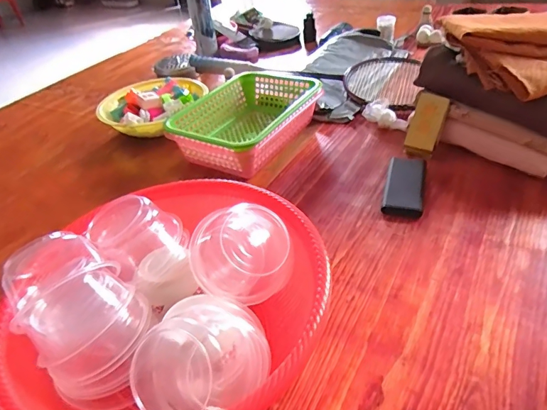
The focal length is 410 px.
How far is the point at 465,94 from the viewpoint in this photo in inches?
28.14

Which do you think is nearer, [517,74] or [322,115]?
[517,74]

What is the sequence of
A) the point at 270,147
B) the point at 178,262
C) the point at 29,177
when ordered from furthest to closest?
the point at 29,177 > the point at 270,147 > the point at 178,262

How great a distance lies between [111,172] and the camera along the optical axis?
0.882 m

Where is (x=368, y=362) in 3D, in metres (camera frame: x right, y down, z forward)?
(0.109, 0.181, 0.473)

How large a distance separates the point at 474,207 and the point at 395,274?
0.198 m

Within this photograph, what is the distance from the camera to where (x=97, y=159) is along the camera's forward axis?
908 mm

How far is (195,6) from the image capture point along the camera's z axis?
1242 mm

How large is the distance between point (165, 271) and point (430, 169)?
49.6 centimetres

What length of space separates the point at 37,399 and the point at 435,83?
748 millimetres

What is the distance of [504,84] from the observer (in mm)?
662

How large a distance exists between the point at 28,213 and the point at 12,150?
310 millimetres

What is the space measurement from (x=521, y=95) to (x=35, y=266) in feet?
2.367

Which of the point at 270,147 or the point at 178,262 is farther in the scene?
the point at 270,147

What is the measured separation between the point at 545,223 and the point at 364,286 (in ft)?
0.966

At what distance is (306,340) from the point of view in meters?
0.371

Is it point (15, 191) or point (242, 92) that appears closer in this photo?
point (15, 191)

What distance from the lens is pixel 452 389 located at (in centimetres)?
44.0

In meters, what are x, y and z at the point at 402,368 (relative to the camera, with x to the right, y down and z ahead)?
(0.145, 0.184, 0.462)

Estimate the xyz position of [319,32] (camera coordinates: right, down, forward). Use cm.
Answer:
(17.1, -64.5, 153.6)

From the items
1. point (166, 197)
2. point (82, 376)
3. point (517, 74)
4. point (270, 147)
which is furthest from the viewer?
point (270, 147)

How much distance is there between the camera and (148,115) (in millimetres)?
941

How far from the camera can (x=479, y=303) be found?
516 mm
